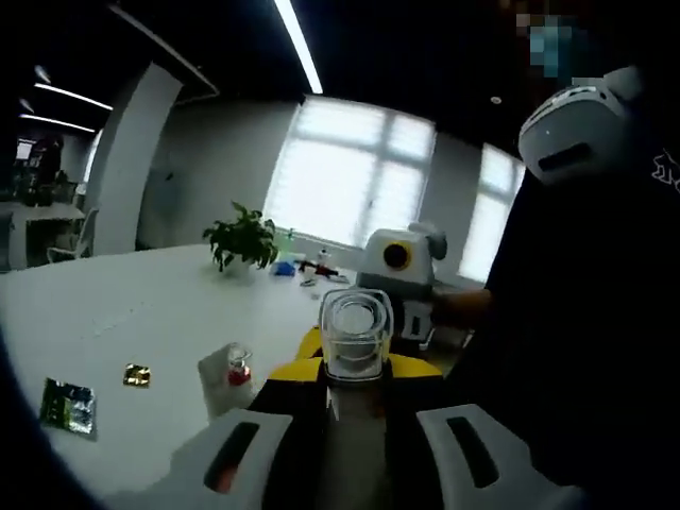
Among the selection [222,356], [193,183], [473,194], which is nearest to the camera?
[222,356]

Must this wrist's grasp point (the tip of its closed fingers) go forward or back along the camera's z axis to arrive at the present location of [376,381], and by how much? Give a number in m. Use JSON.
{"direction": "back", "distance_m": 0.030}

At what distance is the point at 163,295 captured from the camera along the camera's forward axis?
0.595m

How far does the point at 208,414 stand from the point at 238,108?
3.445 meters

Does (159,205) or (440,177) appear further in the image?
(159,205)

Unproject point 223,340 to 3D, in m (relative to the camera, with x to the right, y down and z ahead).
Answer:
(-0.333, 0.236, 0.523)

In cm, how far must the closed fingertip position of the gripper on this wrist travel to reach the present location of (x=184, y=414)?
38.4

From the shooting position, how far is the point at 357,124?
7.903ft

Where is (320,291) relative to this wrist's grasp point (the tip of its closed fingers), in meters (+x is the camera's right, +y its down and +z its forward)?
(-0.132, 0.153, 1.106)

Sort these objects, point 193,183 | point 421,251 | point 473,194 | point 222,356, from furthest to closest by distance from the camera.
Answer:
1. point 193,183
2. point 473,194
3. point 222,356
4. point 421,251

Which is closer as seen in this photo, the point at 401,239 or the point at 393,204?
the point at 401,239

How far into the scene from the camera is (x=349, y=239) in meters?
2.555

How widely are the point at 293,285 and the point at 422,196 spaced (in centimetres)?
186.2

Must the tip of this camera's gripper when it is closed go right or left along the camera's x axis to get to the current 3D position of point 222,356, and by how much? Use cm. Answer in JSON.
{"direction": "left", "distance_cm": 15.4}

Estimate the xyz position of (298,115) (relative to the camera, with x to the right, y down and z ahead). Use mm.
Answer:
(-600, -1790, 2453)

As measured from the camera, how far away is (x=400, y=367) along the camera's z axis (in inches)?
3.70

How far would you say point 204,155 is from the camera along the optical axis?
8.183 feet

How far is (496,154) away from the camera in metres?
2.243

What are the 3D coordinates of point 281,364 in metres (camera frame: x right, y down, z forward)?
(-0.162, 0.280, 0.509)

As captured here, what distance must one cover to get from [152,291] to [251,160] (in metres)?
2.365

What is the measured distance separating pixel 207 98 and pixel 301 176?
2.289 metres

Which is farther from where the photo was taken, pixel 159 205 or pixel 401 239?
pixel 159 205

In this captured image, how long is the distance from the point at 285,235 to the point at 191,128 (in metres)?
2.418

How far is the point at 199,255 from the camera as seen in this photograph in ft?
3.923

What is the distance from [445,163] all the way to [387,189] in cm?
80.5

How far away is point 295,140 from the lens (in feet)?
8.156

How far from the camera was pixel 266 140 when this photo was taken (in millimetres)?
2465
